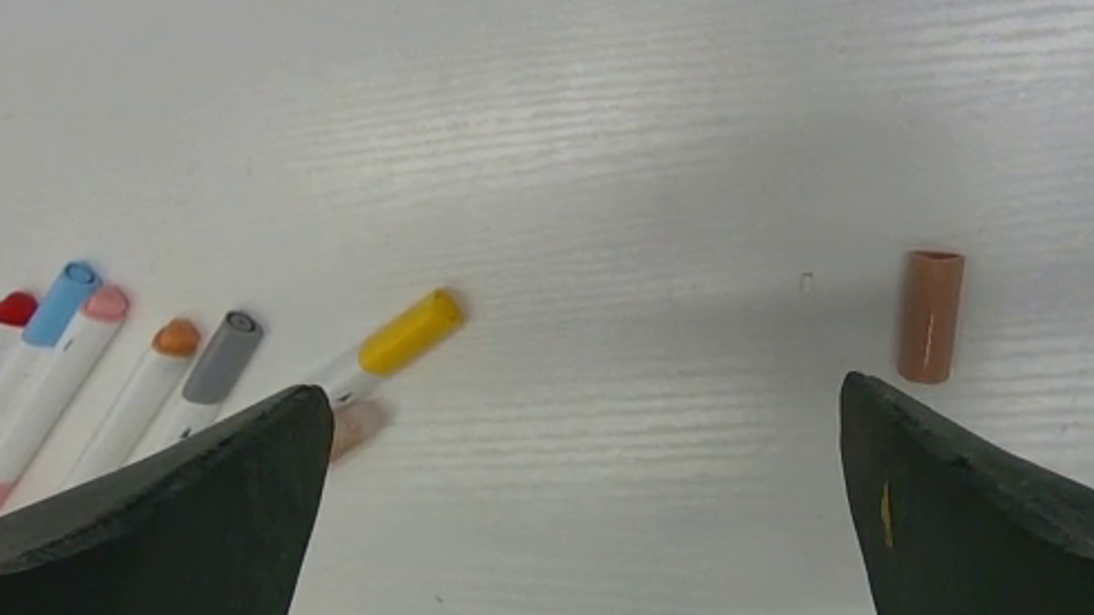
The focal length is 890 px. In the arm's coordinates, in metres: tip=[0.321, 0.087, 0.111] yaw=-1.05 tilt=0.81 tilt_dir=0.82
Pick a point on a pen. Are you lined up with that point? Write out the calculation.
Pen: at (79, 278)
Spot straight below the gripper: (693, 322)
Error right in the picture: about -0.202 m
Error up in the picture: about 0.009 m
Picture right, in the arm's axes = (cos(yaw), sin(yaw)) = (cos(-1.05), sin(-1.05)) = (0.498, -0.867)
Picture up, in the arm's axes = (-sin(yaw), cos(yaw)) = (0.867, 0.498)
Move = error right * picture right + error up * picture up = -0.202 * (0.498, -0.867) + 0.009 * (0.867, 0.498) = (-0.093, 0.180) m
New position = tip + move = (0.321, 0.087) + (-0.093, 0.180) = (0.228, 0.267) m
Length of the move = sqrt((-0.093)^2 + 0.180^2) = 0.203 m
Lined up (within 0.02 m)? 0.203 >= 0.02, so no
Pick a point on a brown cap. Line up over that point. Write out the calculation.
Brown cap: at (934, 269)
Spot straight below the gripper: (693, 322)
Error right in the picture: about 0.059 m
Error up in the picture: about 0.016 m
Picture right, in the arm's axes = (cos(yaw), sin(yaw)) = (cos(-1.05), sin(-1.05)) = (0.498, -0.867)
Picture up, in the arm's axes = (-sin(yaw), cos(yaw)) = (0.867, 0.498)
Move = error right * picture right + error up * picture up = 0.059 * (0.498, -0.867) + 0.016 * (0.867, 0.498) = (0.043, -0.043) m
New position = tip + move = (0.321, 0.087) + (0.043, -0.043) = (0.364, 0.044) m
Length of the move = sqrt(0.043^2 + (-0.043)^2) = 0.061 m
Lined up before the move (within 0.02 m)? 0.061 >= 0.02, so no
